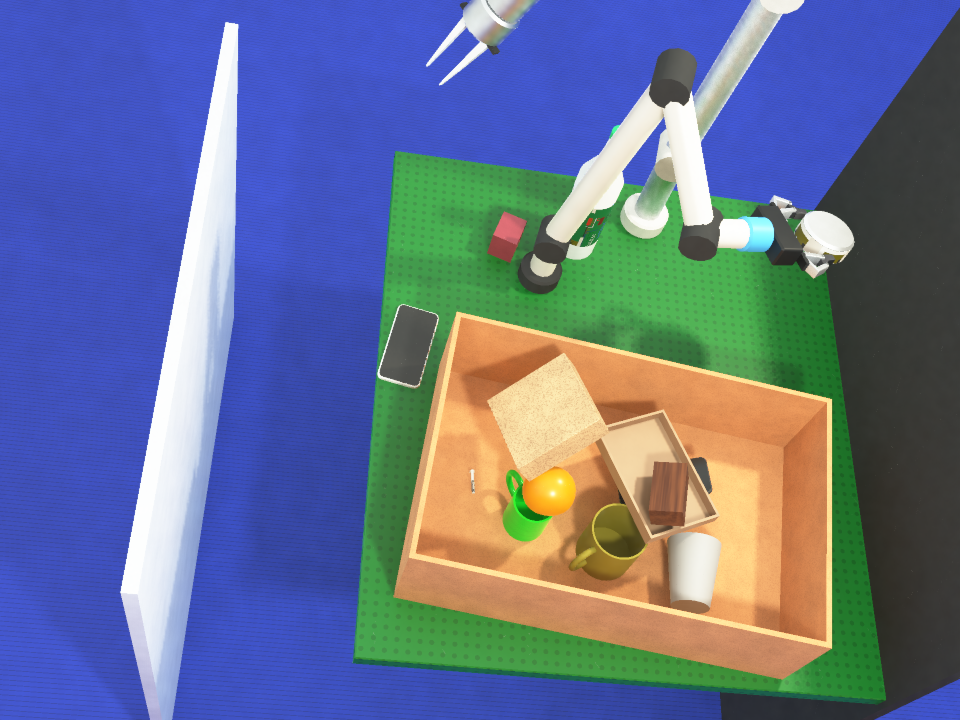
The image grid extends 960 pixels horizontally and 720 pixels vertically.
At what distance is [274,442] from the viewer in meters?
2.55

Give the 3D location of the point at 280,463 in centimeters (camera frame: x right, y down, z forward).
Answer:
(-42.5, 22.1, 253.3)

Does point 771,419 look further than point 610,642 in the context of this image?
Yes

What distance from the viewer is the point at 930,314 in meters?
1.81

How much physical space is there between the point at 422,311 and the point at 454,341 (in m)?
0.22

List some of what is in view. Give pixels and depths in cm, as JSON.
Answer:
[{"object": "box", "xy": [547, 417], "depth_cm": 171.3}, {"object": "block", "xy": [507, 237], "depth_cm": 202.7}]

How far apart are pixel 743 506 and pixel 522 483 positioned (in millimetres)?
388

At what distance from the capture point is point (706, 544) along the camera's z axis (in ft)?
5.85

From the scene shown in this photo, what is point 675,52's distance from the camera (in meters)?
1.60

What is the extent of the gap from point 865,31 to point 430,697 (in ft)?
7.86

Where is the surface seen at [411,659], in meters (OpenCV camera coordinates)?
(-0.098, 0.429, 1.701)

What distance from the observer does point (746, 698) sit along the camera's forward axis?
232.8 centimetres

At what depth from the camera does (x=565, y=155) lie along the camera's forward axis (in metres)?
3.10

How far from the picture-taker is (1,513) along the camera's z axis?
2.37 meters

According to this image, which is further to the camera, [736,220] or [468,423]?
[468,423]

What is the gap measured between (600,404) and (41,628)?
3.848 ft

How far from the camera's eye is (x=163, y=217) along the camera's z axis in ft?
9.11
